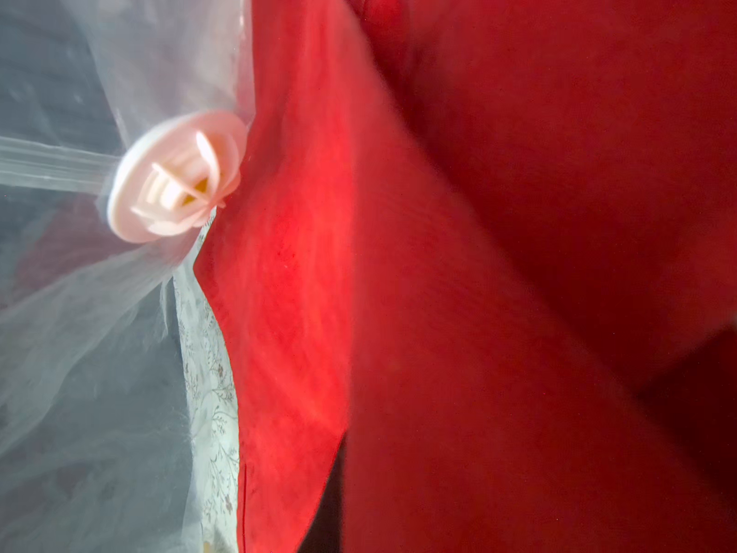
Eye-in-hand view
<question>Not the pixel distance, the real one: how far is pixel <82, 171> from pixel <210, 355> (cm)? No need to be exact. Tell me briefly.</question>
<answer>39cm</answer>
<question>How far back from the lens is pixel <62, 147> (cm)? No need to be exact. Tell me briefly.</question>
<answer>Roughly 50cm.</answer>
<question>Could you estimate how far pixel <210, 355> is from the camera (cm)? No need to be exact. Tell me briefly.</question>
<answer>Close to 37cm.</answer>
<question>I need to know which of pixel <82, 171> and pixel <36, 448> is farther from the camera. Tell me briefly.</question>
<answer>It would be pixel <82, 171>.</answer>
<question>Please report how much more distance separates the camera from pixel <163, 332> than from pixel <348, 510>. Report lengths in cm. No need to be exact. Tell me briefly.</question>
<answer>That's about 45cm.</answer>
